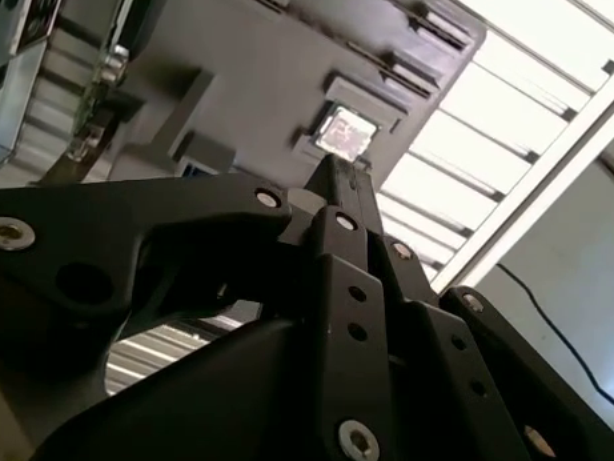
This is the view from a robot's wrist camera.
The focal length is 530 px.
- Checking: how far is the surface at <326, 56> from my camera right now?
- 33.8 centimeters.
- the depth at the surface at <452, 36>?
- 30.7 centimeters.
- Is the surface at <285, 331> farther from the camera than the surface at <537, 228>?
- No.
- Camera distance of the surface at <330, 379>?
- 7.0 centimeters.
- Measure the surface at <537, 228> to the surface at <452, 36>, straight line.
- 121.3 centimeters.
